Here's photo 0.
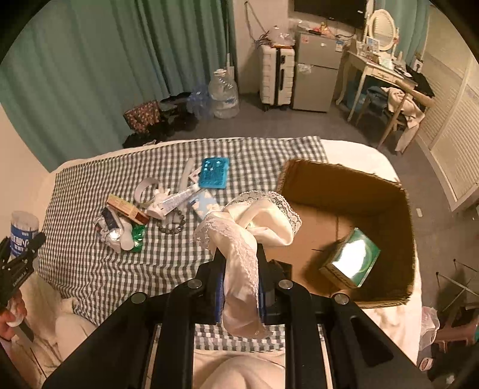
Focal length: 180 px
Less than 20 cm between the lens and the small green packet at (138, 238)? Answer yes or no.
No.
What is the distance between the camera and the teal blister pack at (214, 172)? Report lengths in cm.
46.3 cm.
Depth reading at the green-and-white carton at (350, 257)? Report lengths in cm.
27.4 cm.
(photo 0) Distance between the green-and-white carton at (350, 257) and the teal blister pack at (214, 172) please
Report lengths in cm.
36.4 cm.
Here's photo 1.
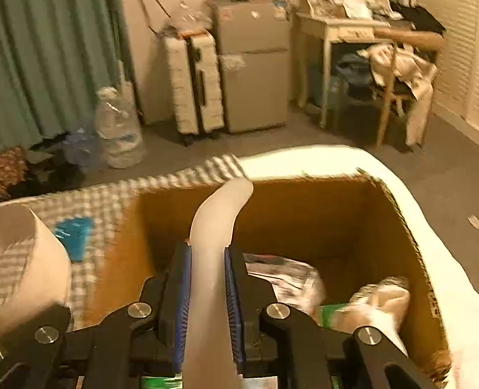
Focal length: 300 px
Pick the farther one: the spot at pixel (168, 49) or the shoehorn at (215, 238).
The spot at pixel (168, 49).
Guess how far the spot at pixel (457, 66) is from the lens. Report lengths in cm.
162.8 cm.
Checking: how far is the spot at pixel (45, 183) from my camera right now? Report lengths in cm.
140.6 cm.
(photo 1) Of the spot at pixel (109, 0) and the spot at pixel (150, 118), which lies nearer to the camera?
The spot at pixel (109, 0).
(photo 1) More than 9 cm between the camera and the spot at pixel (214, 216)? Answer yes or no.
Yes.
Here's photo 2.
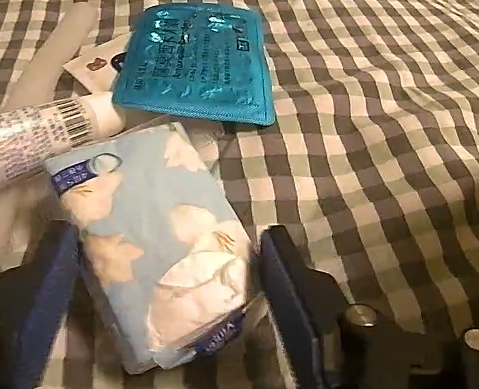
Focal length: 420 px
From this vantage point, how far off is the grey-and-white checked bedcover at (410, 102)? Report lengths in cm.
18.9 cm.
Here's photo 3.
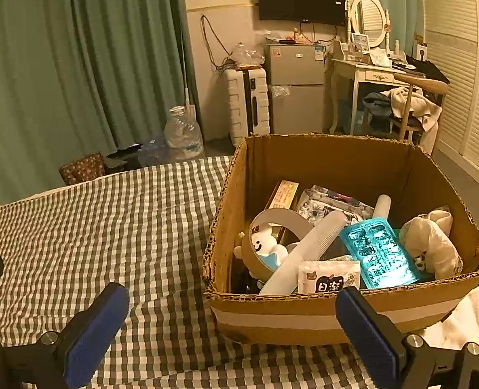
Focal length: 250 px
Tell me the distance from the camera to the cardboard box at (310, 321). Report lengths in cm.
17.2 cm.
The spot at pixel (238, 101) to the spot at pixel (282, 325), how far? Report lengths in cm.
156.3 cm.
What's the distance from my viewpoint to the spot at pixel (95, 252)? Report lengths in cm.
37.2 cm.
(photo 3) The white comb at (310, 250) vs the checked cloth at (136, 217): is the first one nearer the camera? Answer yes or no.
Yes.
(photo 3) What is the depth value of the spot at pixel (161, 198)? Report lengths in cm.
46.7 cm.
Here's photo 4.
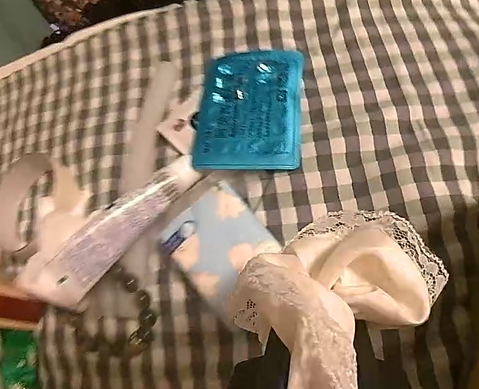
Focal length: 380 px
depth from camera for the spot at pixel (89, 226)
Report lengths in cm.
22.1 cm.
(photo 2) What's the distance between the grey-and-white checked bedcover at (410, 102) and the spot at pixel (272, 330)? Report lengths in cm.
12.8 cm.
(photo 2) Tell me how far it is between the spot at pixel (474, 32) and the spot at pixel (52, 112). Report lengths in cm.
26.0 cm.
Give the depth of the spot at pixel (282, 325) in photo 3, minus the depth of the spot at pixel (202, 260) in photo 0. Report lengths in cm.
-18.8 cm.
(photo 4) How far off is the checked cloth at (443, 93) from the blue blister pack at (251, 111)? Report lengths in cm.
13.1 cm.
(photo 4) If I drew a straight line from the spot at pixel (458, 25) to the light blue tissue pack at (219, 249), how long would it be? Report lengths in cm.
24.8 cm.
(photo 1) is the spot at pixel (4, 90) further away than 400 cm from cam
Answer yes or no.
No.
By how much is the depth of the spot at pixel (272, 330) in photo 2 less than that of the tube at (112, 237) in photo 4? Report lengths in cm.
10.2 cm.
